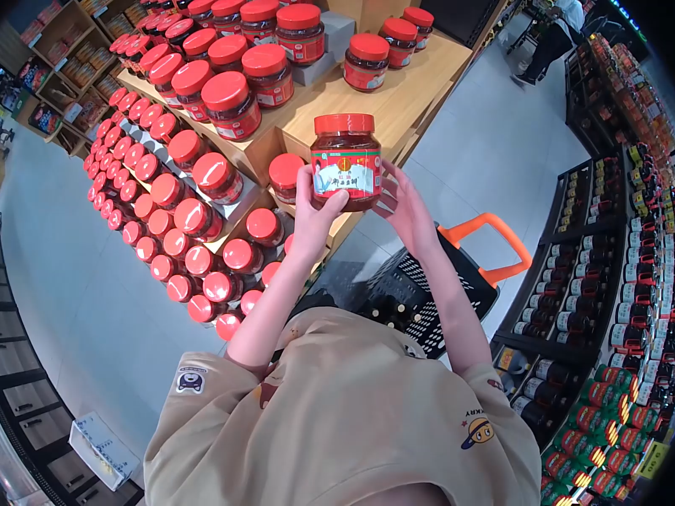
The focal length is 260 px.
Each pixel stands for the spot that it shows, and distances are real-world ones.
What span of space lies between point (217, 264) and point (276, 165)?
30.7 cm

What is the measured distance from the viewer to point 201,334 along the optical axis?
1172 millimetres

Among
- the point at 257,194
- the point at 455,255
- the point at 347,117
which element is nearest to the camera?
the point at 347,117

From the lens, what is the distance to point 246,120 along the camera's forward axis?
1.175 feet

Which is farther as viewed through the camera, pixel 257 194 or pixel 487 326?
pixel 487 326

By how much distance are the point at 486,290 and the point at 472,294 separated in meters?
0.077

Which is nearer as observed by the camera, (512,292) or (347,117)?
(347,117)

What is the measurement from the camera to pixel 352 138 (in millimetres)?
278

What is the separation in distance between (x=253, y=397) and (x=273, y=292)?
13.8 centimetres

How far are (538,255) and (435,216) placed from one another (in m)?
0.907

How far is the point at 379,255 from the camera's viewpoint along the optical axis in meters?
1.476

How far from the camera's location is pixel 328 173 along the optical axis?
0.892 feet

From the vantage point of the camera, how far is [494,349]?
138.5 cm

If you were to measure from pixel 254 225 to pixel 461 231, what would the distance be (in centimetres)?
62.2

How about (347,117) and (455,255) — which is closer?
(347,117)

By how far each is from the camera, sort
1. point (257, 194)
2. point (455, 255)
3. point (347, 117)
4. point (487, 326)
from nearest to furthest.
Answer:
point (347, 117), point (257, 194), point (455, 255), point (487, 326)

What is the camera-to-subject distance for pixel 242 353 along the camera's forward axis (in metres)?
0.331

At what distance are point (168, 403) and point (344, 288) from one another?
123.5cm

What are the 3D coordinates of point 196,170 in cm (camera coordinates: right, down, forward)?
(-26.7, -16.1, 42.6)

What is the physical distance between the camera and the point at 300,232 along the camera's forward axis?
12.33 inches

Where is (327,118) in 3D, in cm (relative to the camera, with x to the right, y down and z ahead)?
(-0.8, -15.1, 26.2)

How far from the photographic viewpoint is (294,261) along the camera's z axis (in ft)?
1.037

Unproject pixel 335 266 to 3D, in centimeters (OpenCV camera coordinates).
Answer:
(-1.2, 7.6, 142.9)
